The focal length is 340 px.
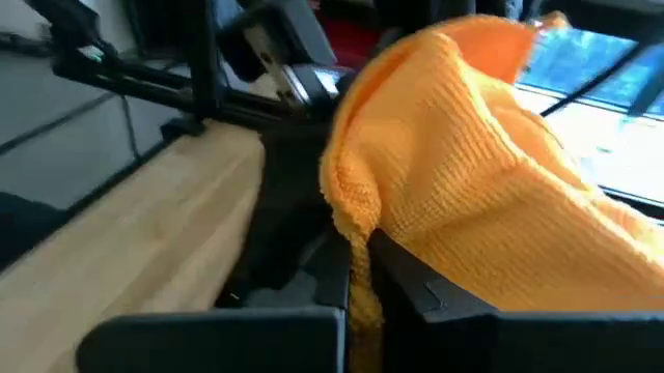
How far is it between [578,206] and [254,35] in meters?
0.15

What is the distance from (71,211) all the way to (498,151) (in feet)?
1.27

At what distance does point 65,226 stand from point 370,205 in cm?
34.2

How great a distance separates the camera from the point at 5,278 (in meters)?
0.27

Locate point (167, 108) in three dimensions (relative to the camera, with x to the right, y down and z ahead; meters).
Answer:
(-0.248, -0.118, 0.502)

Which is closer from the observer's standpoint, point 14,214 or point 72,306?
point 72,306

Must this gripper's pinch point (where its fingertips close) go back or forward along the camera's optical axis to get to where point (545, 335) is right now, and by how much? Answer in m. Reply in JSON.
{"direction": "back", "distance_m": 0.074}

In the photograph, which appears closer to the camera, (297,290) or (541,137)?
(297,290)

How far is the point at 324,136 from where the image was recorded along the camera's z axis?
159 mm

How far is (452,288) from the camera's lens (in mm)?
67

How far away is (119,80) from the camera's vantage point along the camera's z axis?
0.52 m

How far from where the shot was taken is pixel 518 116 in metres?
0.13

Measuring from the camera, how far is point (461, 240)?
99mm

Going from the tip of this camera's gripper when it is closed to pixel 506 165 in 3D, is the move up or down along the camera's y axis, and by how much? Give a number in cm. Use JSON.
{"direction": "up", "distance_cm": 2.5}

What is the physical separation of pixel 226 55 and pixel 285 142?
5.8 centimetres

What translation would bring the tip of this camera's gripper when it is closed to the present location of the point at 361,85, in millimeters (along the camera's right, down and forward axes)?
(-1, -53, 3)

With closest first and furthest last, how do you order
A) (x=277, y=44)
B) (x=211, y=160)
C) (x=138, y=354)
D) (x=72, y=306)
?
(x=138, y=354) < (x=277, y=44) < (x=72, y=306) < (x=211, y=160)

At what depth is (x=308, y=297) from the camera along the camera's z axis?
0.206 ft

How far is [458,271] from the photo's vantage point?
9.7 centimetres

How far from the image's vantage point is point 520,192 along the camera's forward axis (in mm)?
96

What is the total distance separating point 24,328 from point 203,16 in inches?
14.40

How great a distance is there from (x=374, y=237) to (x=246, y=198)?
30.7 centimetres

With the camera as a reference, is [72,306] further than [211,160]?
No

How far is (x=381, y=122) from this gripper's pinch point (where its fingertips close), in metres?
0.04

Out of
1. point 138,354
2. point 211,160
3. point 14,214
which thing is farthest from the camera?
point 211,160

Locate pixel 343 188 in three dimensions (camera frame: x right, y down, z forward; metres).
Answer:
(0.004, 0.000, 0.103)

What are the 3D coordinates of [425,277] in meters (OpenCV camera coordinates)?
(0.020, 0.019, 0.071)
